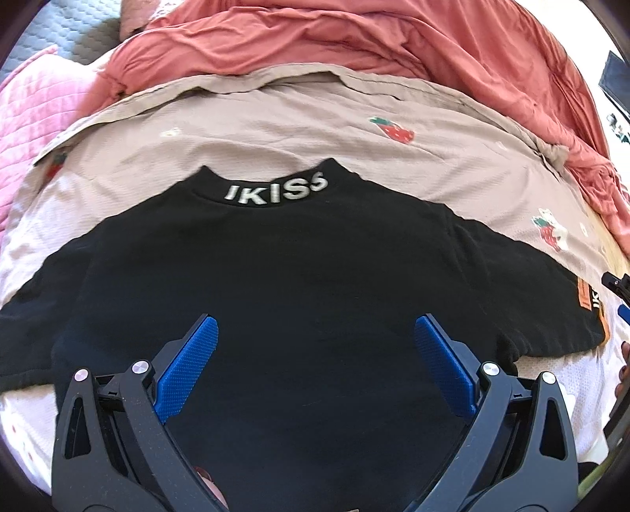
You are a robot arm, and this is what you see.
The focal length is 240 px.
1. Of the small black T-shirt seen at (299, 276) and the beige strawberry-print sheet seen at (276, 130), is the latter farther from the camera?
Yep.
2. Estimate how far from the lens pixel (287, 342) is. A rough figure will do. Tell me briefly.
15 centimeters, roughly.
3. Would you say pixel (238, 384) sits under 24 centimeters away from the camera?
Yep.
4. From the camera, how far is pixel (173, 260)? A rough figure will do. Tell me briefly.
Approximately 17 centimeters.
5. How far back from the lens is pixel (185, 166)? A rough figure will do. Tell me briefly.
23 centimeters, roughly.
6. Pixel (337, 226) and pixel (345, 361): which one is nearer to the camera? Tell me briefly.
Pixel (345, 361) is the nearer one.
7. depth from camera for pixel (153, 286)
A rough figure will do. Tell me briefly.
Estimated at 16 centimeters.
